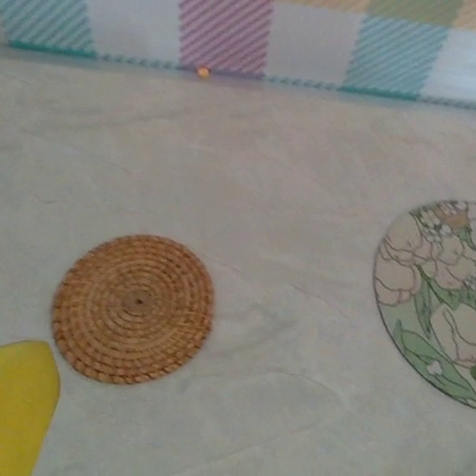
Is a rightward sweep from the image centre the one that risks meeting the round floral coaster at pixel (x=474, y=289)?
=> yes
If the round floral coaster at pixel (x=474, y=289) were shoved to the left across the picture, would it head toward the middle or the edge?
=> the middle
